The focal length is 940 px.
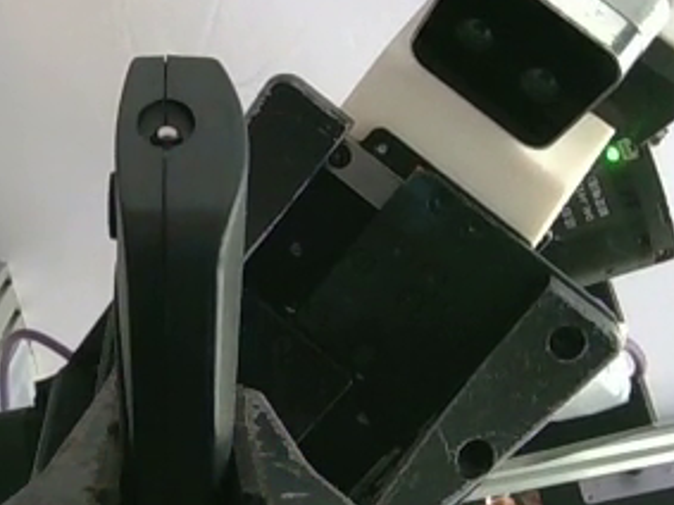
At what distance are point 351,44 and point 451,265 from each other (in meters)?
0.587

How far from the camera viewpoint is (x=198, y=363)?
0.322 ft

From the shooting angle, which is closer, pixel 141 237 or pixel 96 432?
pixel 141 237

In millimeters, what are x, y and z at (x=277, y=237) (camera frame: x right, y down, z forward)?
(-15, -4, 225)

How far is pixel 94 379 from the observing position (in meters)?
0.230

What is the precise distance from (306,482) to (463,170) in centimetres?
14.9

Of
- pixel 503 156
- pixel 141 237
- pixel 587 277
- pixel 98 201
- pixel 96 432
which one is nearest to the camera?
pixel 141 237

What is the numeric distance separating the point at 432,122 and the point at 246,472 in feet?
0.491

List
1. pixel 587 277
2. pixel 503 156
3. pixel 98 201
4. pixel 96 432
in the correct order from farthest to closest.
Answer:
pixel 98 201 > pixel 587 277 > pixel 503 156 > pixel 96 432

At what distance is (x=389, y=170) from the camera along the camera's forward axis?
0.231 m

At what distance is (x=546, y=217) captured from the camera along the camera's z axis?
241mm

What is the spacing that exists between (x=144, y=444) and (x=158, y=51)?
69.3 cm

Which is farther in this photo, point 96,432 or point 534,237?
point 534,237

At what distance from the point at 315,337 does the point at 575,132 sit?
0.259ft

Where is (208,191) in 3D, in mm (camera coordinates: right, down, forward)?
(-13, -6, 91)

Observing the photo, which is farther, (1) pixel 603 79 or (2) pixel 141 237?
(1) pixel 603 79

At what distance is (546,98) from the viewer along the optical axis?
22.2cm

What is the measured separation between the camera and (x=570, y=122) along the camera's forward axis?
0.733 ft

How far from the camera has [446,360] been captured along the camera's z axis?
0.225m

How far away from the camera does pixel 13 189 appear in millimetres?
765

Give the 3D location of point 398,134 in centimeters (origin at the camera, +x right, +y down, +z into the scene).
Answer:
(1.5, -2.9, 23.8)

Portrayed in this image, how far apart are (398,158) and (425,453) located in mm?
73

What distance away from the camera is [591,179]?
0.293 m
